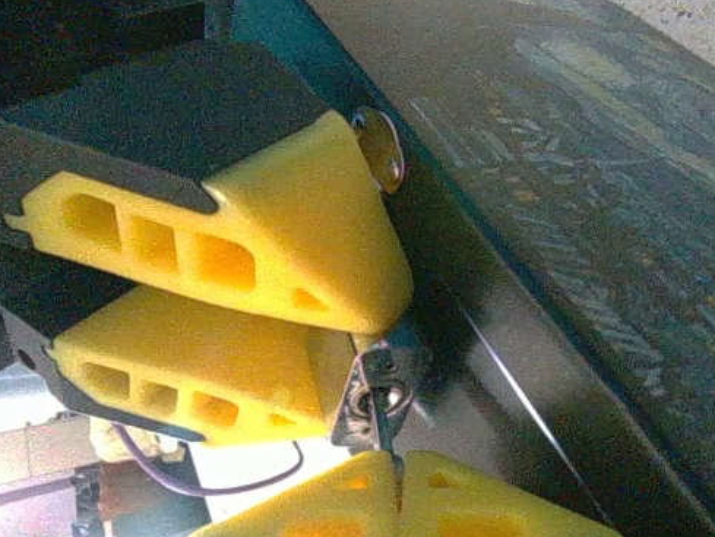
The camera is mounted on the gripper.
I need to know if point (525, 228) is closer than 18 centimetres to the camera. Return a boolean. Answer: true
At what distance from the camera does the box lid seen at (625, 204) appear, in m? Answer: 0.116 metres
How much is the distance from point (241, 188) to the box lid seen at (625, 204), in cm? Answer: 7.9 centimetres
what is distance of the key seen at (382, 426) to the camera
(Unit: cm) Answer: 10.3 centimetres
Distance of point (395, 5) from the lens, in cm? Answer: 15.9 centimetres
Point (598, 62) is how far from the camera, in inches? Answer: 7.3 inches
